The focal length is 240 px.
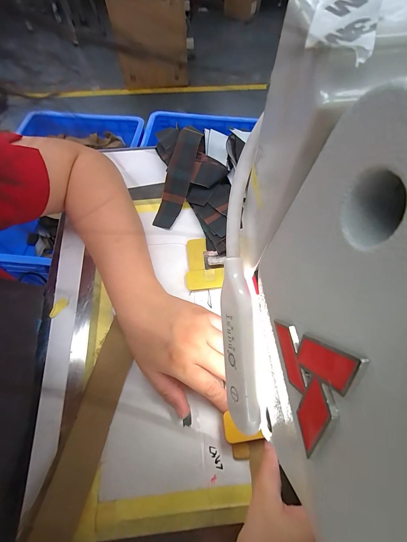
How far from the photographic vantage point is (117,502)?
0.691ft

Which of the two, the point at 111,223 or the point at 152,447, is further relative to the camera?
the point at 111,223

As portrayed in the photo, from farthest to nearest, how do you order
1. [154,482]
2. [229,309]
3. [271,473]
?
[154,482] → [271,473] → [229,309]

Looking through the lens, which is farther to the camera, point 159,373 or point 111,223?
point 111,223

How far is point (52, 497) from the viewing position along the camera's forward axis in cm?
20.8

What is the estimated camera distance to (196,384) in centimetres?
21.3

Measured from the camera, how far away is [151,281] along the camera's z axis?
0.262 metres

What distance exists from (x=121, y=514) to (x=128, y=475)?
25 millimetres

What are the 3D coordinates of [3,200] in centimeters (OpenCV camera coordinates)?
(-20.9, -7.4, 25.4)

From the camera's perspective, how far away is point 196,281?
295 millimetres

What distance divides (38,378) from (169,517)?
0.175 meters

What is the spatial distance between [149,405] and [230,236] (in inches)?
7.66

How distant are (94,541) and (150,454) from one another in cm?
7.0

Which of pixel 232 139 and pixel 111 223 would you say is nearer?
pixel 111 223

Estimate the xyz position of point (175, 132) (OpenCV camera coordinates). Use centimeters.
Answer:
(-4.3, -21.7, 37.9)

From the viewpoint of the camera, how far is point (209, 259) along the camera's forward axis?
31.2 centimetres

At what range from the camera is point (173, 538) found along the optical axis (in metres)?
0.197

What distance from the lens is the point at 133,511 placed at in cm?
20.6

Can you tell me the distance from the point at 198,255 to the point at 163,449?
20.8 cm

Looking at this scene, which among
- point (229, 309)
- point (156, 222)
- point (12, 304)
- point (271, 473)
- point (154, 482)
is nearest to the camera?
point (229, 309)

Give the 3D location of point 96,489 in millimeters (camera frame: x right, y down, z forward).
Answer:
(-94, 193, 214)

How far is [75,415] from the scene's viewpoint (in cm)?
23.4

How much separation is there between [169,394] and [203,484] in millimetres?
81
